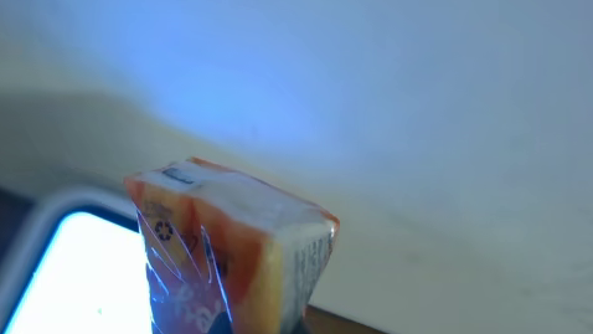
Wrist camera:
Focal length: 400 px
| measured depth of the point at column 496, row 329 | 13.5 in. |
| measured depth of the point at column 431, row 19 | 6.5 in. |
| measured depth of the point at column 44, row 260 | 6.4 in. |
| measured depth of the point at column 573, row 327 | 13.1 in. |
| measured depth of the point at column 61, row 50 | 7.0 in. |
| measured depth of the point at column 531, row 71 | 7.0 in. |
